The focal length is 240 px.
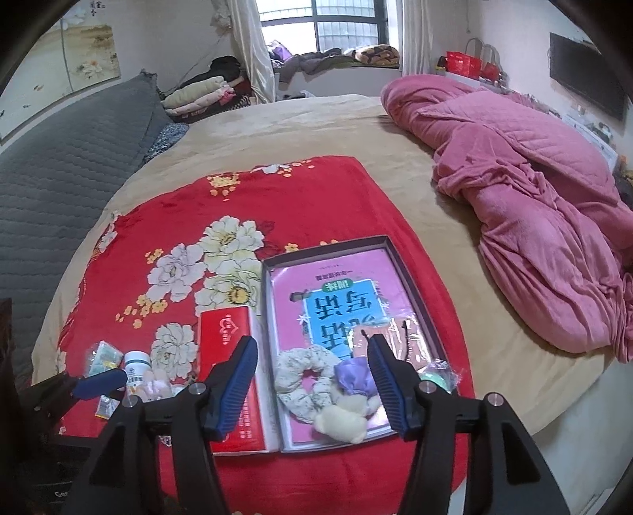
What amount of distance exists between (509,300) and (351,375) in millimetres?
316

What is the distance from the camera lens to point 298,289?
0.395 meters

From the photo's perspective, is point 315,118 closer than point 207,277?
No

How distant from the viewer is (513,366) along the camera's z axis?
267mm

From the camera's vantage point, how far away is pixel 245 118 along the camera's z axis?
116.8 cm

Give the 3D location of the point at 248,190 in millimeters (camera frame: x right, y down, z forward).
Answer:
(-173, -225, 593)

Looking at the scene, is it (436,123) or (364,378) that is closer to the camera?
(364,378)

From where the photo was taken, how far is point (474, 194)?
1.332 ft

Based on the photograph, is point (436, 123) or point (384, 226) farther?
point (436, 123)

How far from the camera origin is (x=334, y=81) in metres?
2.074

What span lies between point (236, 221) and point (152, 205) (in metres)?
0.349

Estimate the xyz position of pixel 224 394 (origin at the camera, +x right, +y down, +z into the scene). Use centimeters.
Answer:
(-3.3, 4.3, 7.7)

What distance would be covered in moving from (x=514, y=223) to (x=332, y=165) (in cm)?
48.5

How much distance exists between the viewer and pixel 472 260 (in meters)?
0.401

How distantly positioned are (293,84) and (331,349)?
111.76 inches

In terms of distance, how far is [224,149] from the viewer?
86.1cm

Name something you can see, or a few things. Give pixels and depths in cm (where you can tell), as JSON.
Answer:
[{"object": "shallow grey tray", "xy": [399, 254], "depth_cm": 37.9}, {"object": "floral scrunchie", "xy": [304, 380], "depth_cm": 29.4}, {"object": "purple scrunchie", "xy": [354, 376], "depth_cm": 25.5}, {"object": "cream plush", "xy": [342, 422], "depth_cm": 23.0}, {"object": "red box", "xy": [229, 341]}, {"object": "grey headboard", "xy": [59, 190]}]

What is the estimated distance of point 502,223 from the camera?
0.332 meters
